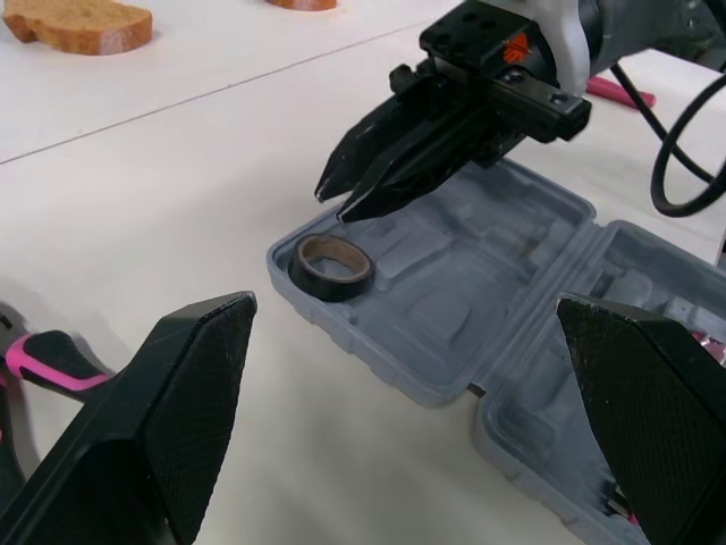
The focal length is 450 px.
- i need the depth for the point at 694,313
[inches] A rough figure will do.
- 10 in
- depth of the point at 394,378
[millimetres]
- 201 mm
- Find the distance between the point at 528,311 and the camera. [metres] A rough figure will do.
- 0.24 m
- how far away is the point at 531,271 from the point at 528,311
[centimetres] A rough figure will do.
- 4 cm
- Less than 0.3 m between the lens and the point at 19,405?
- yes
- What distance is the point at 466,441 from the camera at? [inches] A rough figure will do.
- 8 in
